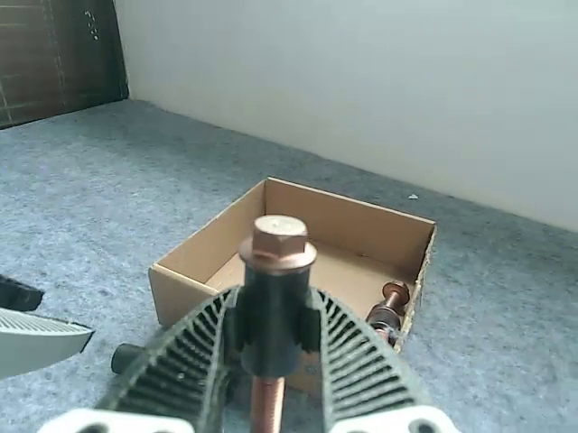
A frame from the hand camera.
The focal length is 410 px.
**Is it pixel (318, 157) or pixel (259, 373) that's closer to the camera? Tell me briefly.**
Going with pixel (259, 373).

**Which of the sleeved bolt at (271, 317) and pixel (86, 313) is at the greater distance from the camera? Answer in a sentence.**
Pixel (86, 313) is further.

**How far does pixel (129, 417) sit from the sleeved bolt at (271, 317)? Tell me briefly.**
Approximately 43 millimetres.

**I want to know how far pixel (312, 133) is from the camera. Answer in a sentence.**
Pixel (312, 133) sits about 536 millimetres away.

